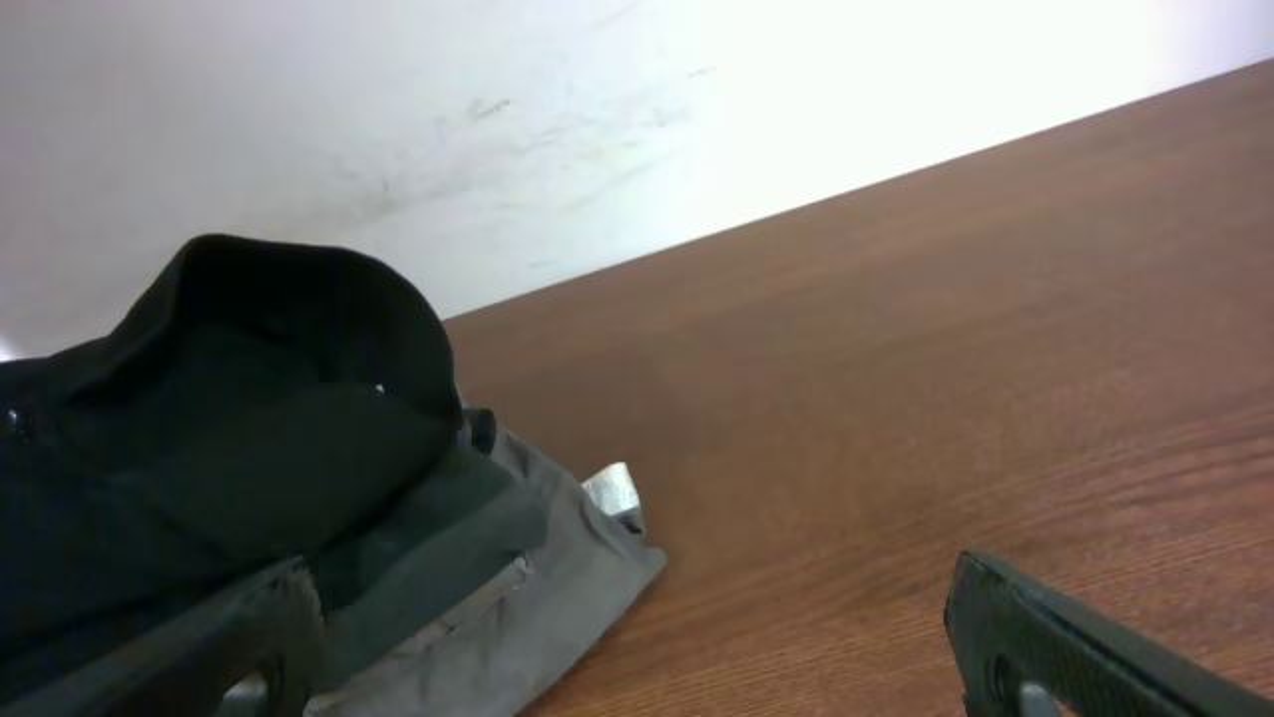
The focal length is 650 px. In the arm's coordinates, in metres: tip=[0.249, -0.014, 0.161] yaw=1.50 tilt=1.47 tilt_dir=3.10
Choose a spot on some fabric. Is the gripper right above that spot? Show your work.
Fabric: at (223, 437)
Going straight down, the gripper lands: below the image
Error right in the image ≈ -0.151 m
Error up in the image ≈ 0.106 m
Image right, in the arm's axes = (cos(yaw), sin(yaw)) = (cos(1.50), sin(1.50)) = (0.071, 0.997)
Image up, in the arm's axes = (-sin(yaw), cos(yaw)) = (-0.997, 0.071)
Move = error right * image right + error up * image up = -0.151 * (0.071, 0.997) + 0.106 * (-0.997, 0.071) = (-0.116, -0.143) m
New position = tip + move = (0.249, -0.014) + (-0.116, -0.143) = (0.133, -0.157) m
Distance to move = sqrt((-0.116)^2 + (-0.143)^2) = 0.184 m
Lined up (within 0.02 m)? 0.184 >= 0.02, so no
